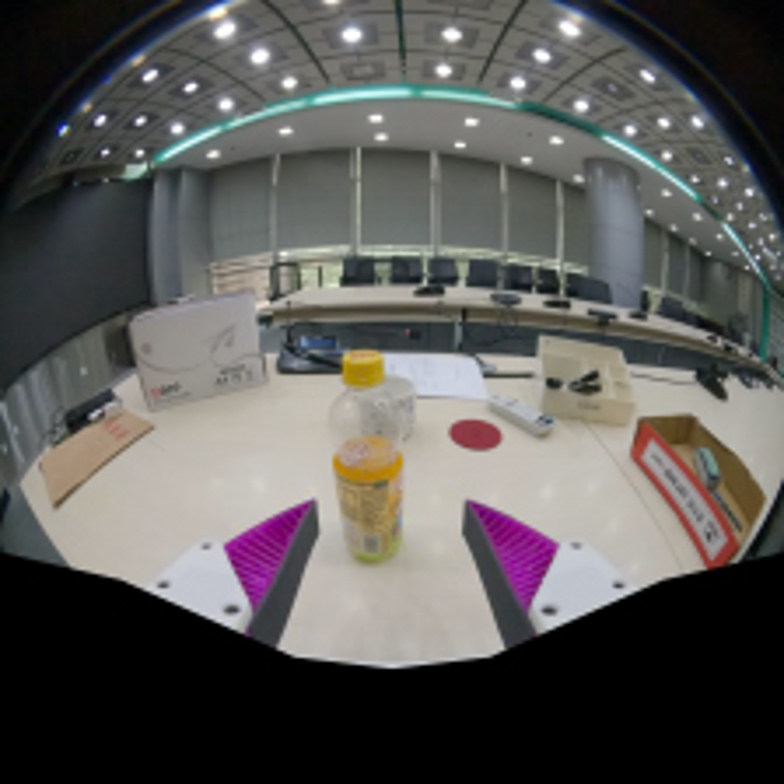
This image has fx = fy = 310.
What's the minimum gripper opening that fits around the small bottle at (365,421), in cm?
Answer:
I'd put it at 5 centimeters.
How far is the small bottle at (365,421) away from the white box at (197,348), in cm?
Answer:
Around 55 centimeters, point to point.
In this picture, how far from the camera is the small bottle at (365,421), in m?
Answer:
It's roughly 0.22 meters from the lens.
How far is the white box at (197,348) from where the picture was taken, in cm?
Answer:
It's about 56 centimeters away.
